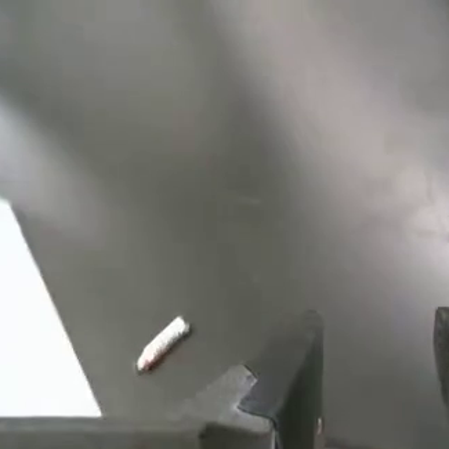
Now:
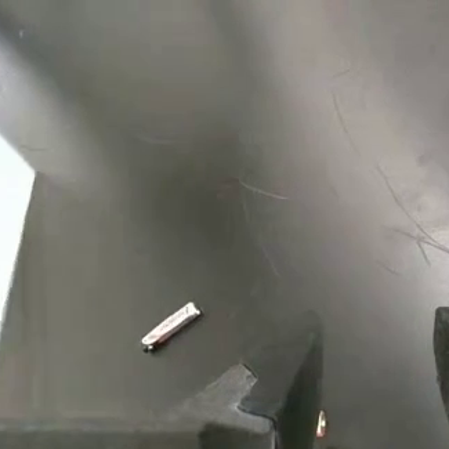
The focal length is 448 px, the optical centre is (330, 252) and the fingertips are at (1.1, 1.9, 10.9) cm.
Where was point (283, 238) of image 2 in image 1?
[268, 243]
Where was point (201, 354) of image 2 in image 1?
[194, 369]
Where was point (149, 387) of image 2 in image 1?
[147, 407]
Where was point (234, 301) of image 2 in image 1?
[224, 314]
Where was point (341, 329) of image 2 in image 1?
[340, 327]
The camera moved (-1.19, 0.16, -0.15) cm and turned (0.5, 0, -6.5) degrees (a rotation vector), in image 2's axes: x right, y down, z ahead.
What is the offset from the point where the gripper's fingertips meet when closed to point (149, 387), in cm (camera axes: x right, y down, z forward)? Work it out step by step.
In image 1: (147, 407)
Lens distortion: small, but the point shifts too little to triangulate reliably
Depth by eye ≈ 29.0 cm
Right of the camera = (x - centre x) · depth / focal length = (149 - 330) · 29.0 / 448 = -11.7 cm
Down from the camera = (y - centre y) · depth / focal length = (387 - 252) · 29.0 / 448 = 8.7 cm
Offset = (right, down, depth) - fingertips = (-11.7, 8.7, 29.0) - (1.1, 1.9, 10.9) = (-12.8, 6.8, 18.1) cm
Would the fingertips close on that exact spot? no
